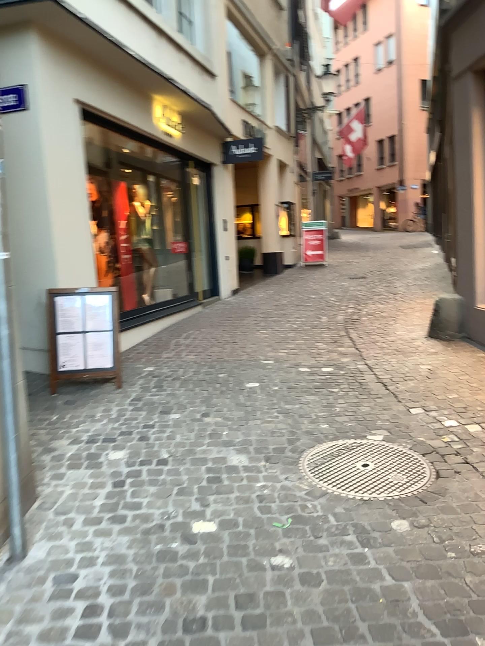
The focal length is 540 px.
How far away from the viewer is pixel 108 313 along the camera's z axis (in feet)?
14.8

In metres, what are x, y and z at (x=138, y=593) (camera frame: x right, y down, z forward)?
(-0.38, 1.03, 2.01)

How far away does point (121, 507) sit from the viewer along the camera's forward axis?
2.60 meters

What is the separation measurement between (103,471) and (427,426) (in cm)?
204

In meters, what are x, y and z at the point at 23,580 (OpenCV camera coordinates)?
(-0.86, 1.04, 2.12)

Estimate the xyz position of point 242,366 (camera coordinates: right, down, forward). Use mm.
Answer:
(10, 459, 4945)

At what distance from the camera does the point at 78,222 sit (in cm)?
495

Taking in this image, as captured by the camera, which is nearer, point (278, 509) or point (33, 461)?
point (278, 509)

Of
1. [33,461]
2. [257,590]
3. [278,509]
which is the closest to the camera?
[257,590]

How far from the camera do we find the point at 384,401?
4.00 m

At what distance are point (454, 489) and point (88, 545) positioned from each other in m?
1.76

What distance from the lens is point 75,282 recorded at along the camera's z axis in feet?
16.3

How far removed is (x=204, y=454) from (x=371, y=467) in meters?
0.95

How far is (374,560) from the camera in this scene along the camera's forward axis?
215 centimetres

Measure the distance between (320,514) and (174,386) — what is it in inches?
85.5

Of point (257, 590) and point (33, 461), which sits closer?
point (257, 590)

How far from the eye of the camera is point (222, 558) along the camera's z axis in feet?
7.23

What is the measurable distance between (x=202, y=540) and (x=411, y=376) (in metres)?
2.77

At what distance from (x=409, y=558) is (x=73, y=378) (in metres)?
3.13

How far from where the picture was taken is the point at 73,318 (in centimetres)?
439

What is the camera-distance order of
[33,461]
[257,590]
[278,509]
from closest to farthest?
[257,590] → [278,509] → [33,461]

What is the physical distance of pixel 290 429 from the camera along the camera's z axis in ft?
11.6

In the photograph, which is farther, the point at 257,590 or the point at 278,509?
the point at 278,509
